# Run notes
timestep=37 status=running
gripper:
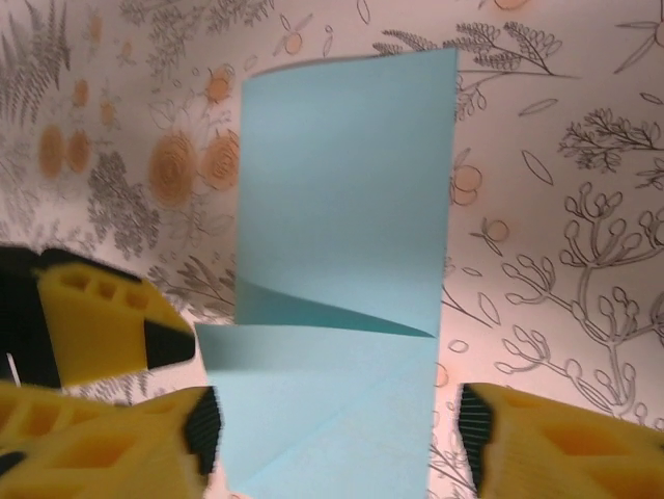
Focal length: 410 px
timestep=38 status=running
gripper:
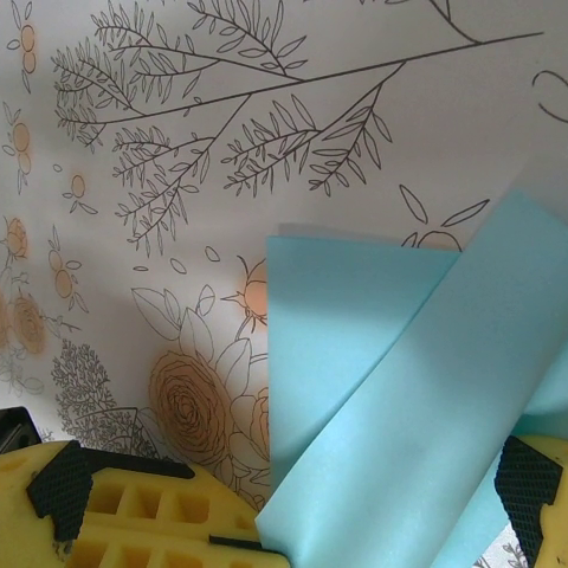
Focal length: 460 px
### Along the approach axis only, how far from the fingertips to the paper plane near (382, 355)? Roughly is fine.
Approximately 0.02 metres

